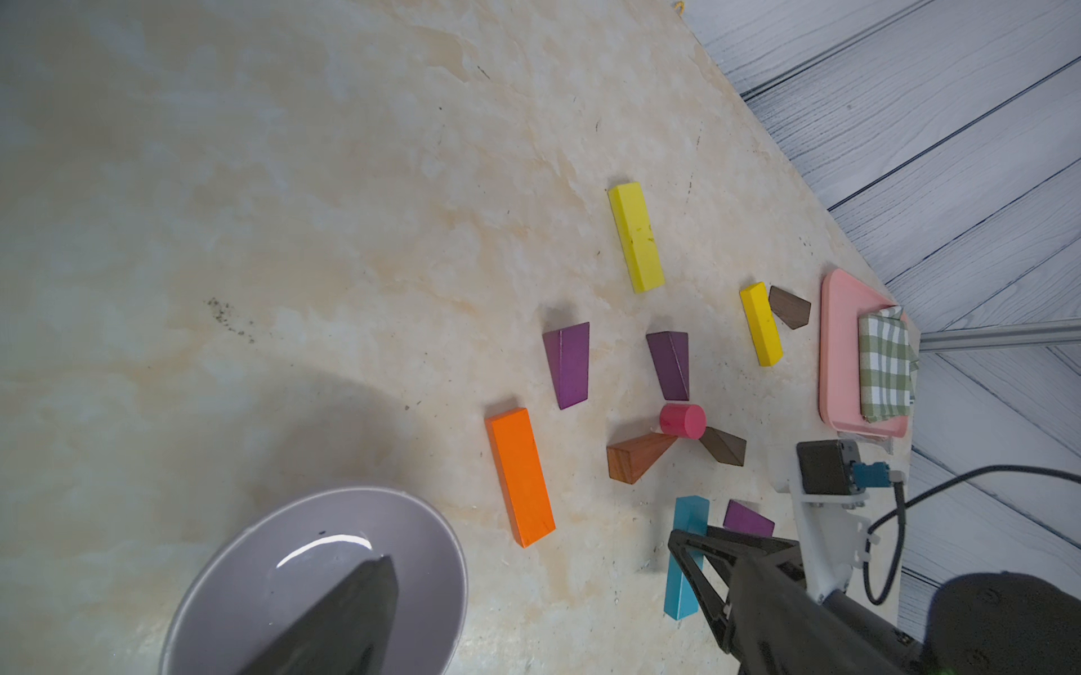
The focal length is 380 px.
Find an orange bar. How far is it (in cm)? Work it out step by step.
Location: (516, 455)
Endpoints: (505, 413), (537, 540)
Size in the image = √((537 − 505)² + (540 − 413)²) = 131 px
True size ≈ 8.9 cm
Depth = focal length × true size ÷ size in the image = 380 × 8.9 ÷ 131 = 25.8 cm
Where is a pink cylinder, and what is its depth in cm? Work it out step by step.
Location: (681, 415)
Endpoints: (660, 415), (706, 424)
Size in the image = √((706 − 660)² + (424 − 415)²) = 47 px
True size ≈ 4.1 cm
Depth = focal length × true size ÷ size in the image = 380 × 4.1 ÷ 47 = 33.1 cm
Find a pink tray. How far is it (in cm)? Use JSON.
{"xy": [850, 298], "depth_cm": 58.4}
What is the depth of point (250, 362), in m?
0.202
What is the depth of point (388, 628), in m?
0.090
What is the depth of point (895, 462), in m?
0.658
